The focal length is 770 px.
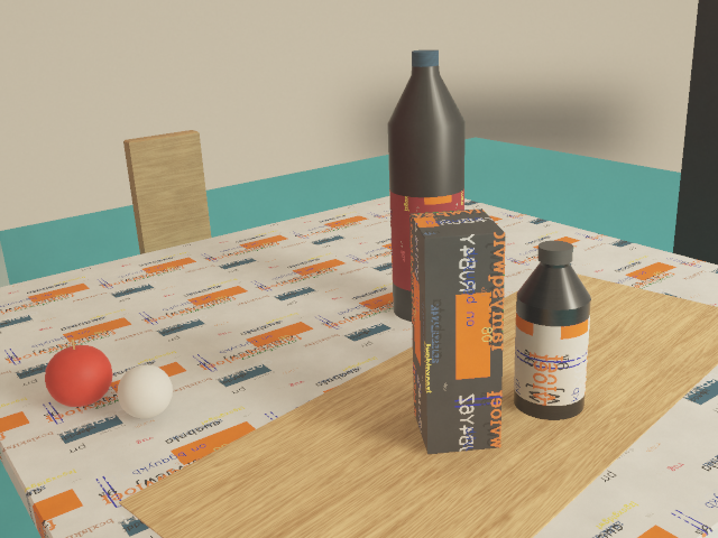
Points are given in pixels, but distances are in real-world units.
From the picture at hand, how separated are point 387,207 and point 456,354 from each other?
79.9cm

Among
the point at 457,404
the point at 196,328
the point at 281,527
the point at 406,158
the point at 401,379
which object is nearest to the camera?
the point at 281,527

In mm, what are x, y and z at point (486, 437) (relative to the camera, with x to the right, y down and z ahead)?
(109, 144, 658)

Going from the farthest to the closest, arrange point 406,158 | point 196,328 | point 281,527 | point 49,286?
point 49,286
point 196,328
point 406,158
point 281,527

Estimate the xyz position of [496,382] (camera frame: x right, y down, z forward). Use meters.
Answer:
(0.114, 0.095, 0.641)

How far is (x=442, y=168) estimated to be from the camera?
856mm

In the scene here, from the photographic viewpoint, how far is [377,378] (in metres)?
0.792

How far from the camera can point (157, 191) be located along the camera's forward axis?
2078 millimetres

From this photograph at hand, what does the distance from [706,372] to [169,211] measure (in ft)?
5.311

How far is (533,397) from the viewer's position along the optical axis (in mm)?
701

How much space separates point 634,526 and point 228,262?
74.2 centimetres

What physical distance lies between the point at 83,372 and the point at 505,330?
1.506 ft

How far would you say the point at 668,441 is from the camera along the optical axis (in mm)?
665

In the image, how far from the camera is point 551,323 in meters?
0.670

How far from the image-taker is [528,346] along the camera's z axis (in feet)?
2.260

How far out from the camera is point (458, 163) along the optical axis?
2.843 ft

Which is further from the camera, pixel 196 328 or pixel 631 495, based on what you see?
pixel 196 328

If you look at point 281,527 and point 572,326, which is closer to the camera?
point 281,527

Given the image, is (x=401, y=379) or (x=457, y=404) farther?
(x=401, y=379)

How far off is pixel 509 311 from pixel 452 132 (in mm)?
235

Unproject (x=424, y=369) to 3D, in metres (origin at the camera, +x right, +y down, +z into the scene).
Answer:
(0.055, 0.083, 0.640)

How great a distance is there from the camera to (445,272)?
603 mm

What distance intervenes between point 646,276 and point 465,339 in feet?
1.664
